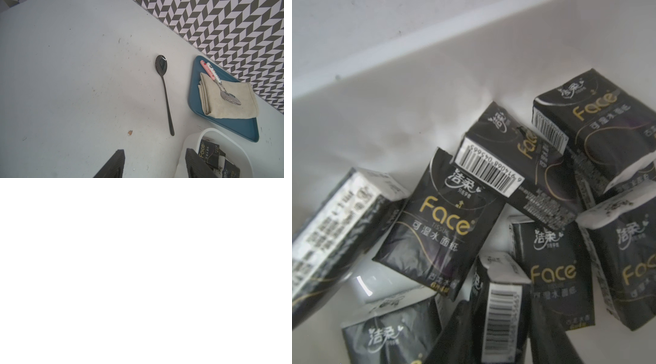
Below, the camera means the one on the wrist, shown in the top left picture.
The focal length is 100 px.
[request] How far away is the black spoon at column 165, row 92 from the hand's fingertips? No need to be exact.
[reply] I estimate 199 millimetres.
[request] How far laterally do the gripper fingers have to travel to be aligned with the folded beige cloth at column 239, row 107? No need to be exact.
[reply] 325 millimetres right, roughly.
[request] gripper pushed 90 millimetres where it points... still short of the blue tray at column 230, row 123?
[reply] yes
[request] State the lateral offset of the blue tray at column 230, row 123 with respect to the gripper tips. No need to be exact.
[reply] It's 277 millimetres right.
